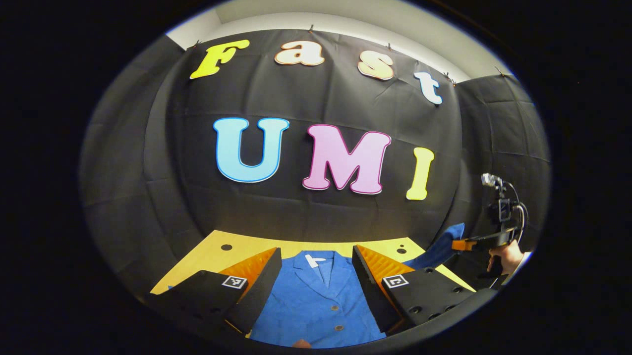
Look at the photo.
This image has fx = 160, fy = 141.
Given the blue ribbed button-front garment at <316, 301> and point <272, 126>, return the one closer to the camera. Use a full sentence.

Looking at the blue ribbed button-front garment at <316, 301> and point <272, 126>, the camera sits closer to the blue ribbed button-front garment at <316, 301>.

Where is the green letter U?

The U is blue, on the backdrop.

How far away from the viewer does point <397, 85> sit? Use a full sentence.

From the lens, point <397, 85> is about 62 cm away.

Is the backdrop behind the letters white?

No, the backdrop is black.

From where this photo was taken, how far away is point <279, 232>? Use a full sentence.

Measured from the camera, point <279, 232> is 72 cm away.

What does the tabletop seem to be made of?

Light-coloured wood

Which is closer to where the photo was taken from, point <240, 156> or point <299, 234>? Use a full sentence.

Weighing point <240, 156> against point <299, 234> for camera distance, the nearer is point <240, 156>.

